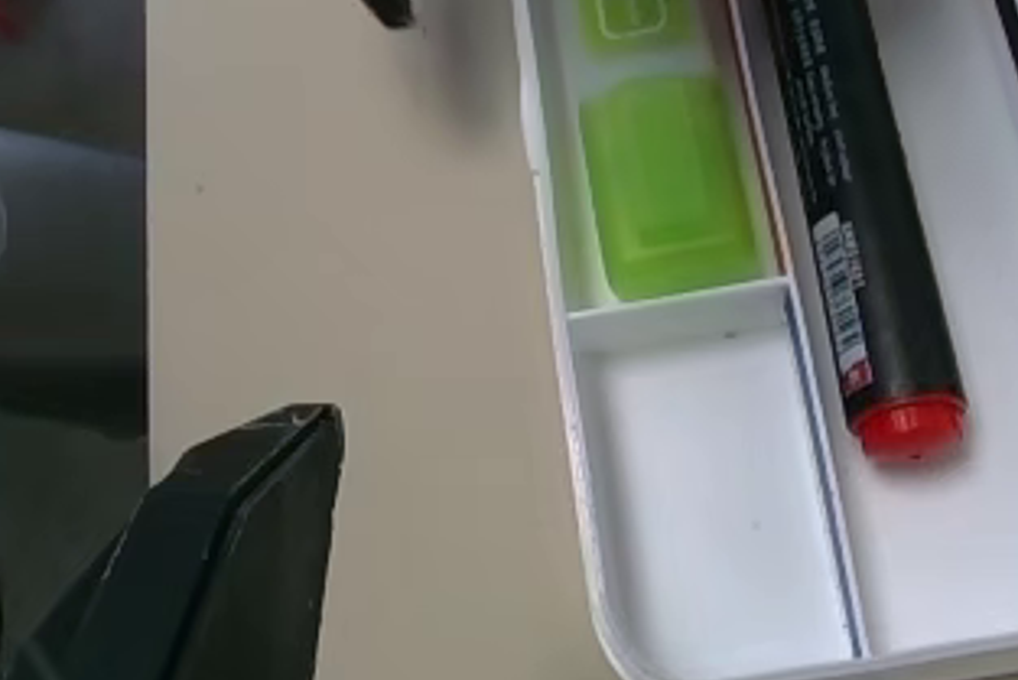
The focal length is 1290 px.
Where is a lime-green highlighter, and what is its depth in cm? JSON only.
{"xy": [655, 99], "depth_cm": 21.6}
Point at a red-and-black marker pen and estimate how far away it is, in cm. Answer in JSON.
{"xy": [896, 359], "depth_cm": 19.3}
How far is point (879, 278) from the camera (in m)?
0.198
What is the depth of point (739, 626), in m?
0.193
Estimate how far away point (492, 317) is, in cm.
22.1
